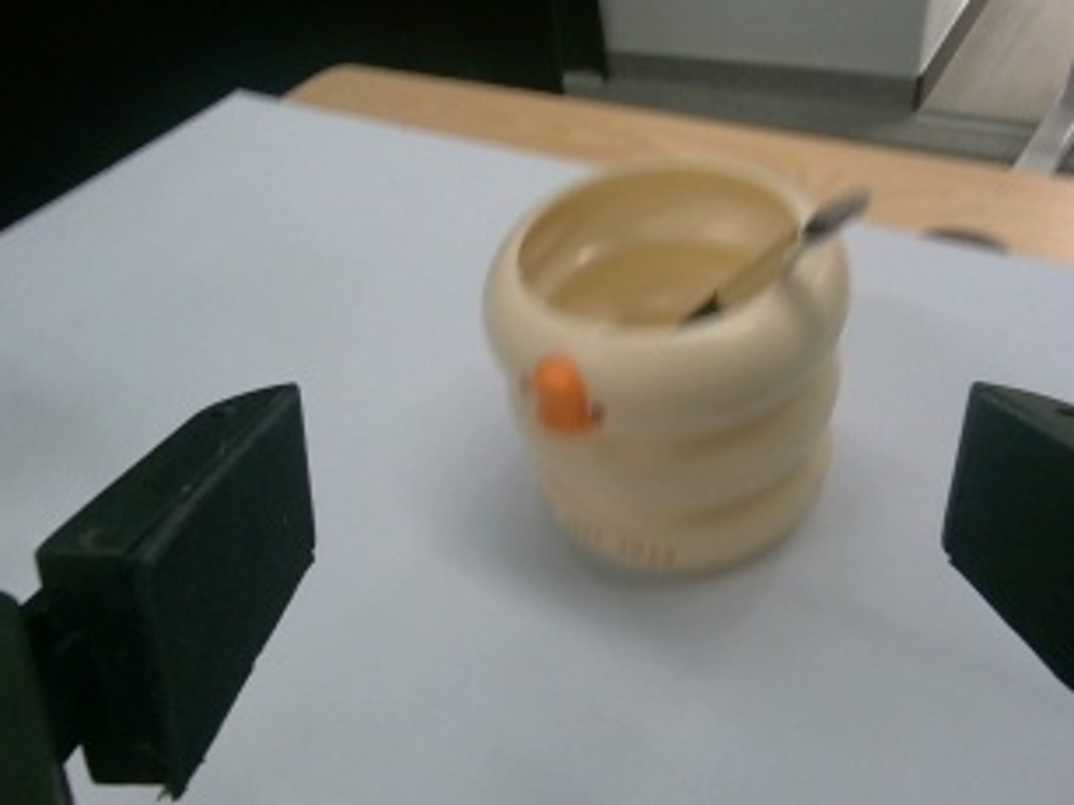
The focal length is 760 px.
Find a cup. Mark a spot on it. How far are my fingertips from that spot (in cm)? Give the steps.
Where the fingertips would meet: pixel (615, 432), depth ≈ 11.2 cm
Cup: pixel (673, 407), depth ≈ 18.5 cm
Ahead = object depth - fingertip depth = 18.5 - 11.2 = 7.3 cm
Right of the fingertips ≈ 2.0 cm
Down from the fingertips ≈ -0.2 cm
Straight-line distance = sqrt(ahead^2 + right^2 + down^2) = sqrt(7.3^2 + 2.0^2 + (-0.2)^2) = 7.6 cm
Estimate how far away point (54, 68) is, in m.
1.051
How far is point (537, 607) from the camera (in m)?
0.248
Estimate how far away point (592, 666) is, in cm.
23.0
